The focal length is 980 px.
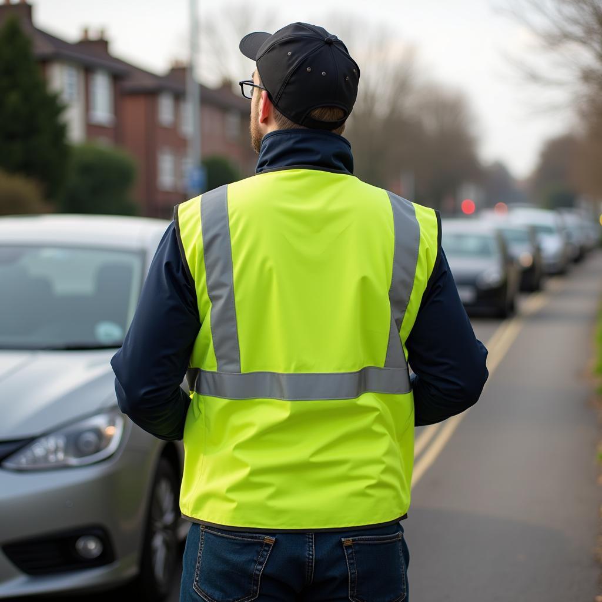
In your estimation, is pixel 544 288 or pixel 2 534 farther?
pixel 544 288

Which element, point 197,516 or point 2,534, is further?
point 2,534

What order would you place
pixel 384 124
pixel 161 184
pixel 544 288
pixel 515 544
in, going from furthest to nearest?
pixel 384 124, pixel 161 184, pixel 544 288, pixel 515 544

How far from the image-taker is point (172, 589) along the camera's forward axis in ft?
14.7

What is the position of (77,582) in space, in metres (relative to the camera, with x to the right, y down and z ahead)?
(-0.86, 1.08, 3.78)

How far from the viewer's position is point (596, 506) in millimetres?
6098

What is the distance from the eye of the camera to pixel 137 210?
4059cm

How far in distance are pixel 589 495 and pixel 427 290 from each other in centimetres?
464

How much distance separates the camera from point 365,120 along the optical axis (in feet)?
246

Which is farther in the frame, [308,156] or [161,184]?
[161,184]

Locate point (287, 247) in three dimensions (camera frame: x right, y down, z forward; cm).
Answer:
(-3, -11, 205)

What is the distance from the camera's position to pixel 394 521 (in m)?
2.12

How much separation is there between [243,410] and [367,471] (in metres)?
0.29

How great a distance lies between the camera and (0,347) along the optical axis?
15.1ft

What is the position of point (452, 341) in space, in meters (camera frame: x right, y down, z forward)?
(0.34, 0.09, 2.17)

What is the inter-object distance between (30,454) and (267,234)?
6.87 feet

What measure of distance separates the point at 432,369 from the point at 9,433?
84.1 inches

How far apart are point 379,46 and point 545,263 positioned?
146ft

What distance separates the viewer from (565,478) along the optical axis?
6.77 meters

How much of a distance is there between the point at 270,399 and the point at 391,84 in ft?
247

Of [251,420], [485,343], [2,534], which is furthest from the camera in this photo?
[485,343]

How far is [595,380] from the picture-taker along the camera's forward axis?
11414mm

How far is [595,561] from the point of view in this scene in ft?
16.4
